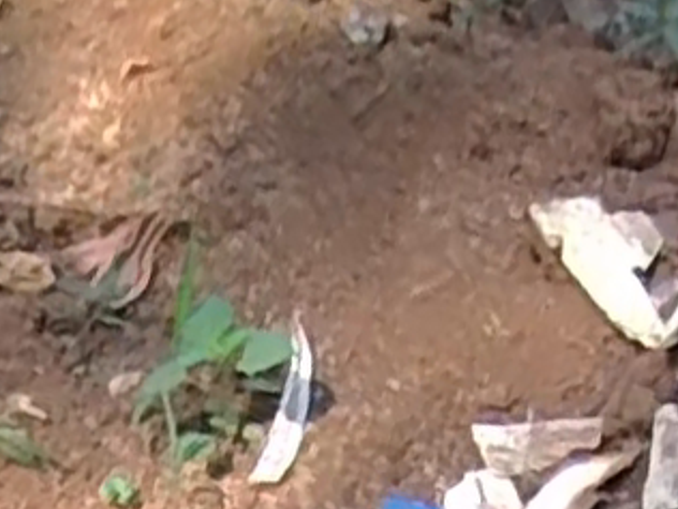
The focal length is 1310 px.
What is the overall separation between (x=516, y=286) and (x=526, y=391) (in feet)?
0.301

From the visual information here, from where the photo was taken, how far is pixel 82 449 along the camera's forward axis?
1026 mm

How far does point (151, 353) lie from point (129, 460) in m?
0.131

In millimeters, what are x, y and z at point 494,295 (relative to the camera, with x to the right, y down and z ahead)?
(119, 31, 992)

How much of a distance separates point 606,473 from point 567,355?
120mm

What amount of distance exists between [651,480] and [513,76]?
1.461 ft

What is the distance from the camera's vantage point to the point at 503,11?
4.406 ft

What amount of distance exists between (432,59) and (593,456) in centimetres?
52.7

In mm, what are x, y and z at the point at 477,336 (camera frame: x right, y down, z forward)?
(104, 61, 982)

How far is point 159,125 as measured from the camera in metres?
1.418

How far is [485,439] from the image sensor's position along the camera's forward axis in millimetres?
918

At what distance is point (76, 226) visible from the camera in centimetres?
131.9

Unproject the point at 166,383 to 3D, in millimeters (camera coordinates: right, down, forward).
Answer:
(-127, 95, 974)

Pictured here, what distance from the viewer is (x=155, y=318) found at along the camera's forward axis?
118.8 cm

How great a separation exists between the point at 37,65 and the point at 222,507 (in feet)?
2.858

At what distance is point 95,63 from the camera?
63.64 inches

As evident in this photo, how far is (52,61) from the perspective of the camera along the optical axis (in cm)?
168.1

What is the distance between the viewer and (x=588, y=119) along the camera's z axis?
3.605ft
